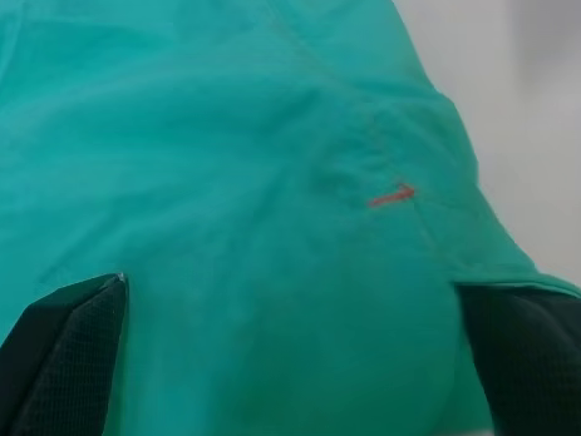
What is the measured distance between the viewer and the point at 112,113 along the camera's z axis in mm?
120

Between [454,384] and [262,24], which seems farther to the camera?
[262,24]

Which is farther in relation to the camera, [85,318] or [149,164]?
[149,164]

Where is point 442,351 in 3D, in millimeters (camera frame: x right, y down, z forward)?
(27, 24, 89)

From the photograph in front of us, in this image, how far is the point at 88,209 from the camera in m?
0.109

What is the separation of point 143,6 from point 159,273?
3.54 inches

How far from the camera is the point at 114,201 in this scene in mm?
109

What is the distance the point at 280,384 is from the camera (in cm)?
9.1

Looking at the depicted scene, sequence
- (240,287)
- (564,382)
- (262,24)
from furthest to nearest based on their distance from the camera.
(262,24)
(240,287)
(564,382)

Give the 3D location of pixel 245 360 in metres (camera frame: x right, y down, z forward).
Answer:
(-0.009, 0.027, 0.092)

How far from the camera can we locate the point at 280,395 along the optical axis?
3.54 inches

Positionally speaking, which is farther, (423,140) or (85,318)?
(423,140)

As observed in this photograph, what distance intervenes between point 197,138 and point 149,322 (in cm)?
4.3

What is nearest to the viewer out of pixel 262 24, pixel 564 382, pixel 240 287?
pixel 564 382

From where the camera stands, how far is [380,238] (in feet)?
0.326

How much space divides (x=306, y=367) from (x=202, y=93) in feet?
0.224

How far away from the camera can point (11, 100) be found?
132mm

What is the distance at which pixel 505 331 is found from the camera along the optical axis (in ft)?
0.277

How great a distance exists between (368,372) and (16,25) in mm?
145

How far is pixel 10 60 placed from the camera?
14.1cm

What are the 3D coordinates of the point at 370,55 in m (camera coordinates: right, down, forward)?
(0.020, -0.041, 0.128)

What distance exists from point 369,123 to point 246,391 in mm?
62

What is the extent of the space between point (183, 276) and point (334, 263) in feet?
0.102
